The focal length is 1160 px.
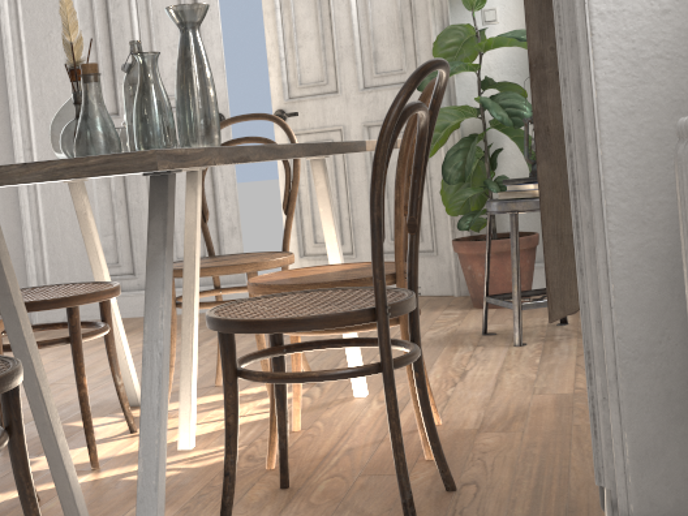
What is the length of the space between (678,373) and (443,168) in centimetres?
357

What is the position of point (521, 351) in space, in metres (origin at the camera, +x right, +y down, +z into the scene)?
(0.62, 0.33, 4.12)

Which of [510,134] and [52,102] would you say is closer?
[510,134]

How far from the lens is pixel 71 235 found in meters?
6.13

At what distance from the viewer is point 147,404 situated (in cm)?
194

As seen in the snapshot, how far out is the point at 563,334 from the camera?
14.4ft

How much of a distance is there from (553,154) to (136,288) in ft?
13.7

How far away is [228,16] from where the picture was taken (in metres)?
46.9

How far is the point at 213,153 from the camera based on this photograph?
70.7 inches

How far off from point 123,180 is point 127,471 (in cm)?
333

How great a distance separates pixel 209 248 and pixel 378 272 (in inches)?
69.7

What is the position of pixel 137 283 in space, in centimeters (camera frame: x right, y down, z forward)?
(-110, 13, 610)

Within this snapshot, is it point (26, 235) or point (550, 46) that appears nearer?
point (550, 46)

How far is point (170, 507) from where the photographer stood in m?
2.60

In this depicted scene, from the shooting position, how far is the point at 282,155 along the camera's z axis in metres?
2.20

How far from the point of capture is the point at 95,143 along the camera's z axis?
2378 mm

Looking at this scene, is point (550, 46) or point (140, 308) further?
point (140, 308)

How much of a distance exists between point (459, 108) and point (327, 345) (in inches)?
114

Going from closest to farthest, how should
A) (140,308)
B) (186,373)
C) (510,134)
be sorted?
(186,373)
(510,134)
(140,308)

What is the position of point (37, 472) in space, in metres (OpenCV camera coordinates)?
(-0.80, 0.56, 3.01)

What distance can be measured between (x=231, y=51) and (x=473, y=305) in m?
43.2

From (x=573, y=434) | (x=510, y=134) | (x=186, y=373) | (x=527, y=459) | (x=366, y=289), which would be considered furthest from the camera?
(x=510, y=134)

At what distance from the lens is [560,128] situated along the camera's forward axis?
87.4 inches
